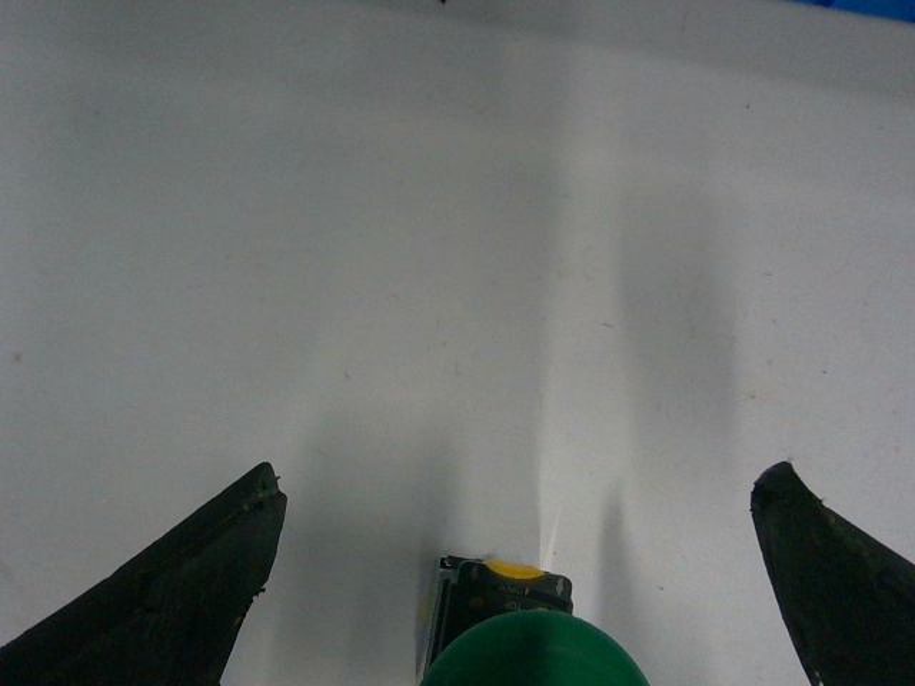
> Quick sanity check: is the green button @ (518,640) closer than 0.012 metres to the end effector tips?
No
